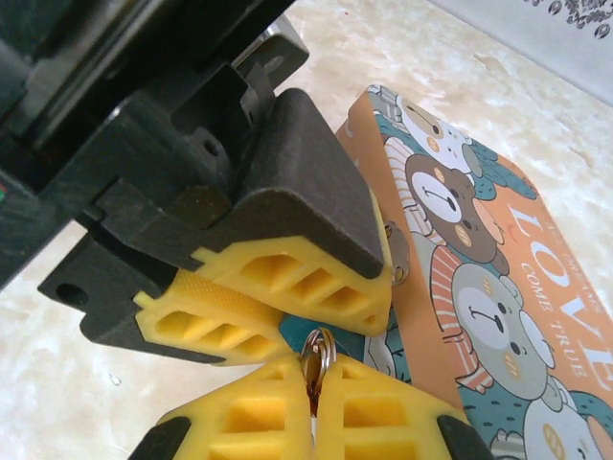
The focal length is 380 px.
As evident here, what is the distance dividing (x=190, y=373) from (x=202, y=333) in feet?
0.413

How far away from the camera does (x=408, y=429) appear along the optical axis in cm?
6.0

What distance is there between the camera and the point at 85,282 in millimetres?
69

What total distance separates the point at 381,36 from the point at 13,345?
44.2 centimetres

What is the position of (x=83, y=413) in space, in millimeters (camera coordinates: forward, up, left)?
(179, -86, 107)

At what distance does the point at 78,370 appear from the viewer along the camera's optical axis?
0.190 m

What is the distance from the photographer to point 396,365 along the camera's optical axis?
0.332ft

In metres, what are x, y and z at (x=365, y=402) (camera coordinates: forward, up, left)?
(0.071, -0.032, -0.011)

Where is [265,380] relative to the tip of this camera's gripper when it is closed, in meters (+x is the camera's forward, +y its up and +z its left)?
(-0.017, 0.005, 0.009)

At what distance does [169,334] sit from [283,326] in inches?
1.04

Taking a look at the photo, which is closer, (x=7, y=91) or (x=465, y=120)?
(x=7, y=91)

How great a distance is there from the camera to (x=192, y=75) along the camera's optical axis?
6.0 centimetres

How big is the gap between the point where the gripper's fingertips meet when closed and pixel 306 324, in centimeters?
1.3

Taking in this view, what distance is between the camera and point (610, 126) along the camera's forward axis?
0.388 m

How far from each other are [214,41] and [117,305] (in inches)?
2.03

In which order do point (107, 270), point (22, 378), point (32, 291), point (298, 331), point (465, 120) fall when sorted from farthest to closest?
point (465, 120), point (32, 291), point (22, 378), point (298, 331), point (107, 270)

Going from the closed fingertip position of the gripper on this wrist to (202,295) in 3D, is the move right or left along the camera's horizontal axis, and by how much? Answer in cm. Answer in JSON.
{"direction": "left", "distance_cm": 2.2}

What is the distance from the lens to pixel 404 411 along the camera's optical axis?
0.066 meters

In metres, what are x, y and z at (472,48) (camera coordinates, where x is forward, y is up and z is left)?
(0.445, 0.221, -0.198)

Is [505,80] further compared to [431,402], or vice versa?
[505,80]

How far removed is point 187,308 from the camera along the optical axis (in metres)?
0.077

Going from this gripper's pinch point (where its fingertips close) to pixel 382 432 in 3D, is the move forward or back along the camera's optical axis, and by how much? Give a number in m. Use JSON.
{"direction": "back", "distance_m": 0.034}

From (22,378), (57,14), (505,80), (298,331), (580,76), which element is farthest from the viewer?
(580,76)

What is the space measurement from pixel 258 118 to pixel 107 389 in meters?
0.173

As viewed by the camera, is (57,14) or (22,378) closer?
(57,14)

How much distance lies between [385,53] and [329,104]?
0.410 ft

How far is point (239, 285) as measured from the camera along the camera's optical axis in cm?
7.3
